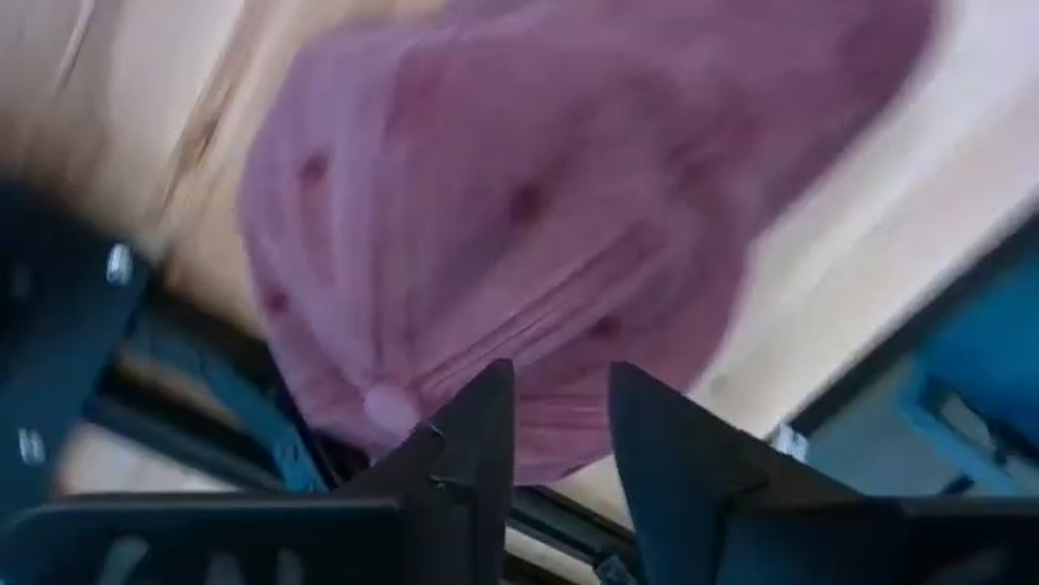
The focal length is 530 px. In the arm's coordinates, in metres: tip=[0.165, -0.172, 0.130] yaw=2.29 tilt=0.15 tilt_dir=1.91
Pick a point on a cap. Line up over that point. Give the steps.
Cap: at (536, 212)
Where the gripper would land: (539, 308)
Offset right in the picture ≈ 0.000 m
Offset up in the picture ≈ 0.027 m
Picture right, in the arm's axes = (cos(yaw), sin(yaw)) = (cos(2.29), sin(2.29)) = (-0.659, 0.752)
Picture up, in the arm's axes = (-sin(yaw), cos(yaw)) = (-0.752, -0.659)
Move = offset right × picture right + offset up × picture up = 0.000 × (-0.659, 0.752) + 0.027 × (-0.752, -0.659) = (-0.020, -0.018) m
New position = tip + move = (0.165, -0.172) + (-0.020, -0.018) = (0.145, -0.190) m
Length of the move = √((-0.020)² + (-0.018)²) = 0.027 m
Lined up already (within 0.02 m)? 0.027 ≥ 0.02, so no
